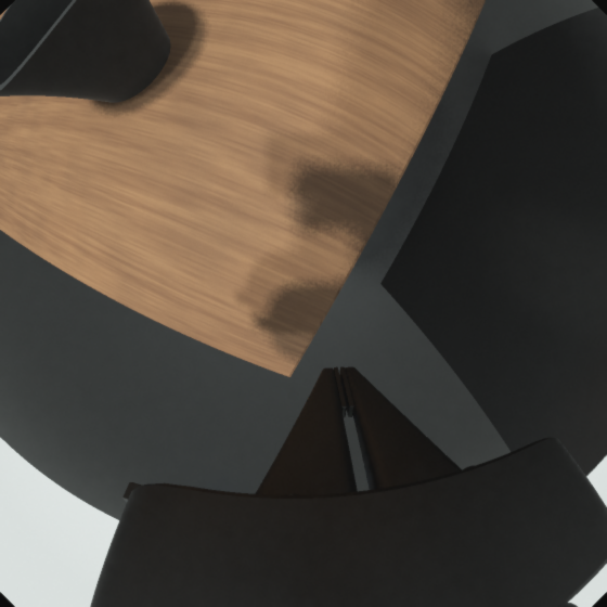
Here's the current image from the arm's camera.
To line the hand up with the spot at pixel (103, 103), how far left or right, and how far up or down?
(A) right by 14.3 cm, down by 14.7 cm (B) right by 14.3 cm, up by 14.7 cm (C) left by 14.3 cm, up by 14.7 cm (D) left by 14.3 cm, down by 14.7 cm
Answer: (C) left by 14.3 cm, up by 14.7 cm
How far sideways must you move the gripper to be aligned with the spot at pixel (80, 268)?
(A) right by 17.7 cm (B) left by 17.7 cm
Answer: (B) left by 17.7 cm
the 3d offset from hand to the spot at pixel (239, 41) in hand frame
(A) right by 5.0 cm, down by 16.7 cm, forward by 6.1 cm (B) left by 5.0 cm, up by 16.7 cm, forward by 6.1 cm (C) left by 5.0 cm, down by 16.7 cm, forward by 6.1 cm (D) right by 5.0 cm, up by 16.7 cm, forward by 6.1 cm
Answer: (B) left by 5.0 cm, up by 16.7 cm, forward by 6.1 cm
